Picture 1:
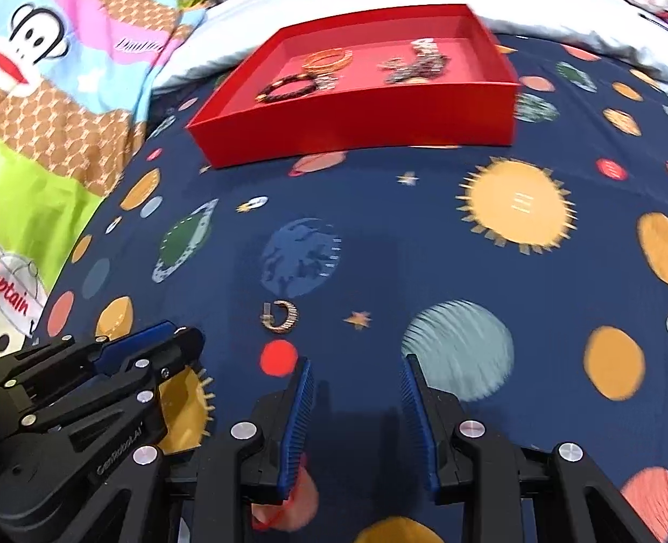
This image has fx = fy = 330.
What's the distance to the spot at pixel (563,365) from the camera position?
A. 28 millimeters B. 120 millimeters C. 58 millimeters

B

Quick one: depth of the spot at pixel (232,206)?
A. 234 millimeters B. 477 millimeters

A

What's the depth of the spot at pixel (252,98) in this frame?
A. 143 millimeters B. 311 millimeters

B

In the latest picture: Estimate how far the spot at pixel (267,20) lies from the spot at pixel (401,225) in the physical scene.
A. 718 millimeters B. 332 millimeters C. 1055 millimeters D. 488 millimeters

D

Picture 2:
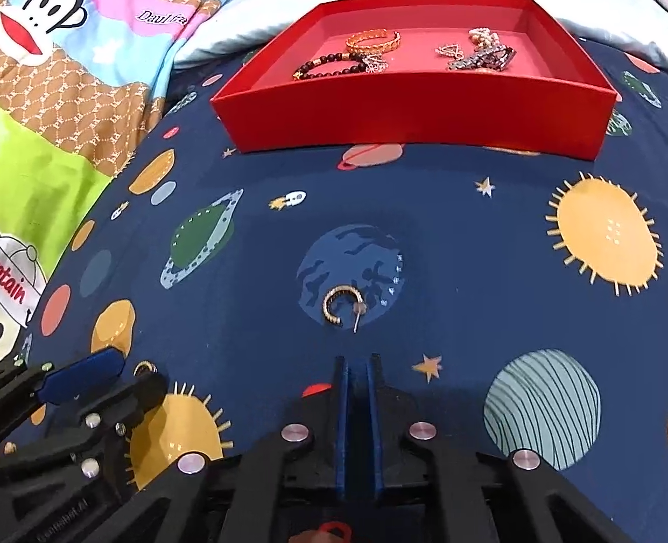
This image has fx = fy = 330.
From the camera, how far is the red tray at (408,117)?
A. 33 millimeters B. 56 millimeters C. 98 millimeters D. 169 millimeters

D

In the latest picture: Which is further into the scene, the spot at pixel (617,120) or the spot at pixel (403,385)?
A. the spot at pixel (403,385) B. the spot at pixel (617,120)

B

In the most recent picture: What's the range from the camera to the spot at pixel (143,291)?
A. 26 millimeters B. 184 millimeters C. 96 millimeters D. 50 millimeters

B

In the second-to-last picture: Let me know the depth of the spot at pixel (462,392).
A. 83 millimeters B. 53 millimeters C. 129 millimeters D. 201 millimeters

C

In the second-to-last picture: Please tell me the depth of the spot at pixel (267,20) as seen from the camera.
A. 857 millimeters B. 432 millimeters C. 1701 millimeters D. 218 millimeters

B

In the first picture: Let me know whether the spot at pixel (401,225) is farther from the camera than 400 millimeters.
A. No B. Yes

A

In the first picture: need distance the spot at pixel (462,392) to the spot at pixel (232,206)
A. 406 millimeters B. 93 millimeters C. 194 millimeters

C

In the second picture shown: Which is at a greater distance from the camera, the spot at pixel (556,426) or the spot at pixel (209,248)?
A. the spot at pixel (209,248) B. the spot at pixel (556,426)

A

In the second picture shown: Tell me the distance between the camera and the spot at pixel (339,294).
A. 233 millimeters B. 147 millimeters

B

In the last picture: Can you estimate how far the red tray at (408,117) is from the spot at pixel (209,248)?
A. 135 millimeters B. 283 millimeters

A

